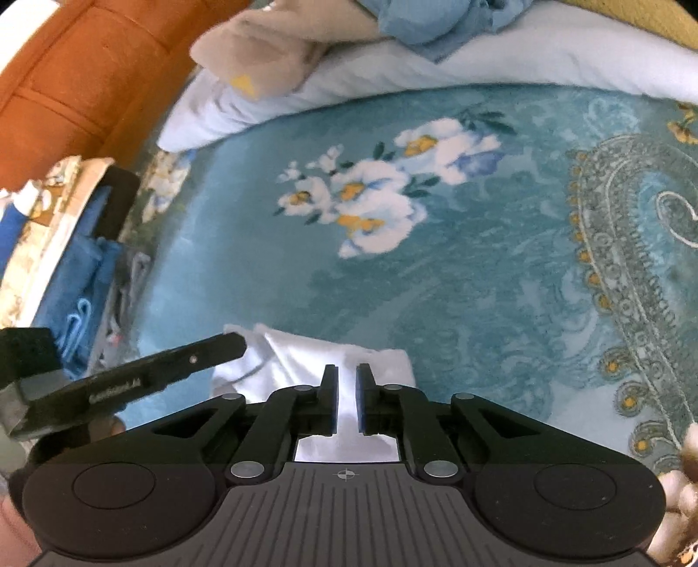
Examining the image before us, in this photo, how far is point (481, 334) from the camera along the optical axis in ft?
0.629

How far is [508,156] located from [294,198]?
21.4 cm

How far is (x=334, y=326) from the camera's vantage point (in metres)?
0.253

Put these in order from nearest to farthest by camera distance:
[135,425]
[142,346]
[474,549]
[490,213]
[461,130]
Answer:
[474,549]
[490,213]
[461,130]
[135,425]
[142,346]

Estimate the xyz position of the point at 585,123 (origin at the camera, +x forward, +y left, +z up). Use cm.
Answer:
(18.3, -19.6, 14.4)

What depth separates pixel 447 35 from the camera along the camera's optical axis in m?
0.213

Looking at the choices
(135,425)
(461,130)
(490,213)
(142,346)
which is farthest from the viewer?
(142,346)

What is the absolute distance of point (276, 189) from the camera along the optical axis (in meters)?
0.350

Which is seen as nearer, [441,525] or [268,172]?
[441,525]

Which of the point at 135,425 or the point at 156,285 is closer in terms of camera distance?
the point at 135,425

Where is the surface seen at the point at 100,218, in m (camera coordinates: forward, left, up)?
(0.557, 0.543, 0.180)

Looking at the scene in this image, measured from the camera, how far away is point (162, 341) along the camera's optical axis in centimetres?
37.8

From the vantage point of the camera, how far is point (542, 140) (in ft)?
0.662

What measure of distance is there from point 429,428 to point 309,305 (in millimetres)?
209

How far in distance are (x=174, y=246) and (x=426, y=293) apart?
39.1cm

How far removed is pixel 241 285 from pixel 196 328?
0.082 metres

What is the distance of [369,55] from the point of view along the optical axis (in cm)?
27.2

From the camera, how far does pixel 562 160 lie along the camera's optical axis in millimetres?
190

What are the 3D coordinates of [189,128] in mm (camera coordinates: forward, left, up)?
(455, 268, 292)

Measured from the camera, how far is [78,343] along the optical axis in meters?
0.390

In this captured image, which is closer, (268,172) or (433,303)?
(433,303)

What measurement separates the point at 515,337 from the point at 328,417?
143mm

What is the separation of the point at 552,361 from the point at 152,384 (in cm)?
23.0
